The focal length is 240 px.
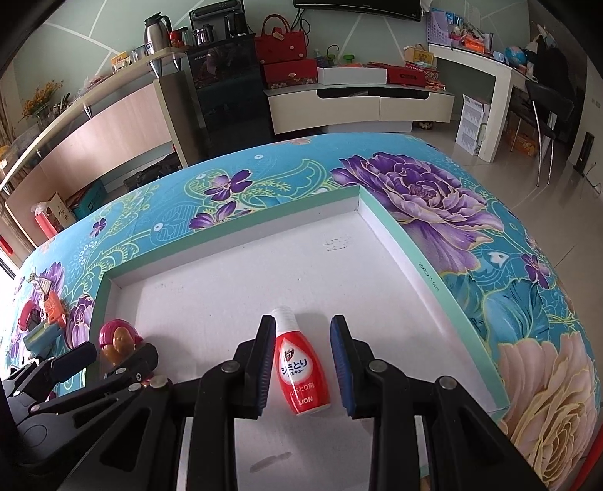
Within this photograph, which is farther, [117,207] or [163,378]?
[117,207]

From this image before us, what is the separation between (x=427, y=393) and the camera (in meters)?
0.06

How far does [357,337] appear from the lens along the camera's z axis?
15.6cm

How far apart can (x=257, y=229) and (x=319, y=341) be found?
0.12 m

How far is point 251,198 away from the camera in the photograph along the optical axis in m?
0.28

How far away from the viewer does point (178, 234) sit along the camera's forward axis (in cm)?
25.7

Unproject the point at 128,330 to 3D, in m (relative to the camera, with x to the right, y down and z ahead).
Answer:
(-0.139, 0.065, 0.142)

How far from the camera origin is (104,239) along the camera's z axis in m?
0.27

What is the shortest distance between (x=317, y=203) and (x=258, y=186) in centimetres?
10.3

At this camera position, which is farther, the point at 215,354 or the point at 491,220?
the point at 491,220

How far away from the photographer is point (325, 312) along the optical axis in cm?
17.2

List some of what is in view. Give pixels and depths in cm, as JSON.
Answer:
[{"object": "white cap", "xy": [286, 320], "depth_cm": 15.3}]

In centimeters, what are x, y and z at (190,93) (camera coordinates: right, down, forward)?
(-65.8, -92.7, 109.2)

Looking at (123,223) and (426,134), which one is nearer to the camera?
(123,223)

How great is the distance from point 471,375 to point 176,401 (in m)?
0.18

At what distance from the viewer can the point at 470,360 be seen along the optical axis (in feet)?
0.38

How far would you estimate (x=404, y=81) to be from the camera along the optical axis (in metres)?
1.17

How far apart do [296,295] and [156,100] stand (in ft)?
4.63
